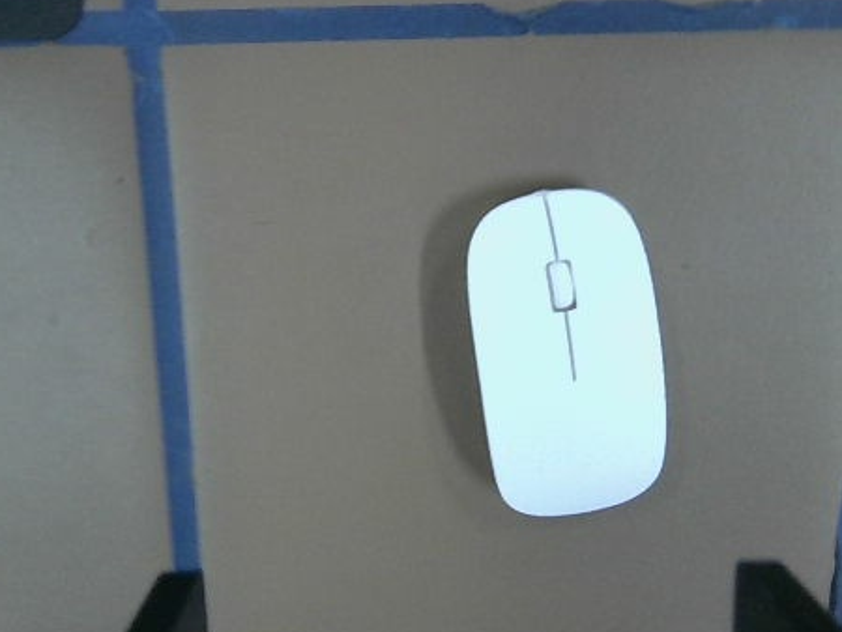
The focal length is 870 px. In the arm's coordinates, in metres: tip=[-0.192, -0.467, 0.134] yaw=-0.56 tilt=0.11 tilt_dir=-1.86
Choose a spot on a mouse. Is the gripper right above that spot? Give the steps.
Mouse: pixel (567, 352)
Spot straight below the gripper: (423, 353)
Error right in the picture ≈ 0.046 m
Error up in the picture ≈ 0.003 m
Picture right, in the arm's axes = (cos(yaw), sin(yaw)) = (cos(-0.56), sin(-0.56)) = (0.847, -0.531)
Picture up, in the arm's axes = (-sin(yaw), cos(yaw)) = (0.531, 0.847)
Move = error right * picture right + error up * picture up = 0.046 * (0.847, -0.531) + 0.003 * (0.531, 0.847) = (0.041, -0.022) m
Target = tip + move = (-0.192, -0.467) + (0.041, -0.022) = (-0.151, -0.489) m
Length of the move = sqrt(0.041^2 + (-0.022)^2) = 0.047 m
Lined up (within 0.02 m)? 0.047 >= 0.02, so no
